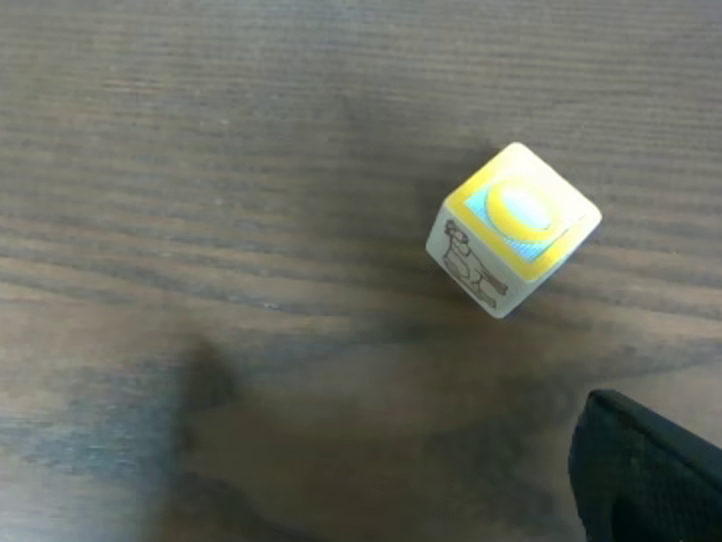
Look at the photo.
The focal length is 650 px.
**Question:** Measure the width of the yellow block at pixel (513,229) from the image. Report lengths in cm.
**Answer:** 4.0 cm

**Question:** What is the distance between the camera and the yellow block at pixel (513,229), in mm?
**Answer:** 163 mm

